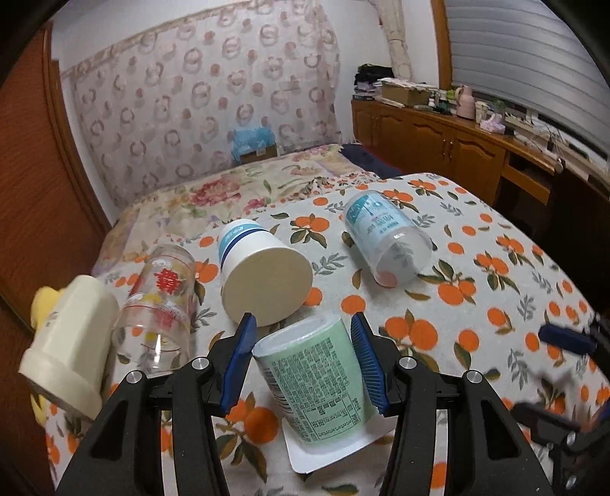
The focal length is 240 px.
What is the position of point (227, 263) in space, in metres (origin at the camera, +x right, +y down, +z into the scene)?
(-0.057, 0.003, 0.166)

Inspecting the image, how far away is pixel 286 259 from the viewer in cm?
16.2

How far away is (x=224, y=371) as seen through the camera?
75 mm

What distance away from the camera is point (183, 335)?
0.154 meters

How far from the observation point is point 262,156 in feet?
5.511

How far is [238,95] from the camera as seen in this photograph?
1.512 meters

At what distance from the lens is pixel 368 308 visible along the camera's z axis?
188 mm

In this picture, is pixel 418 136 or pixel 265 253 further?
pixel 418 136

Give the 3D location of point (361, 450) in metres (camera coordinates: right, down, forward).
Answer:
(0.035, 0.120, 0.108)

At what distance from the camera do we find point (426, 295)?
7.41 inches

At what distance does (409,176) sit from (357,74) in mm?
2011

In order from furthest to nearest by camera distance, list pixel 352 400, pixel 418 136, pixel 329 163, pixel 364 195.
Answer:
pixel 418 136 > pixel 329 163 > pixel 364 195 > pixel 352 400

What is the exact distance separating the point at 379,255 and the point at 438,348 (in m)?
0.089

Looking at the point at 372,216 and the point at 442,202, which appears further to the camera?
the point at 442,202

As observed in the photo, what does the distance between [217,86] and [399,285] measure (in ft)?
6.574

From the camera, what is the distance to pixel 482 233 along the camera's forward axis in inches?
9.37

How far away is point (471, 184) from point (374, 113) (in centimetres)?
104.6

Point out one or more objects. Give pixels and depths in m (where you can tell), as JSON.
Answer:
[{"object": "cream-coloured plastic cup", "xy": [71, 342]}, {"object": "printed label", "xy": [318, 385], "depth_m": 0.084}]
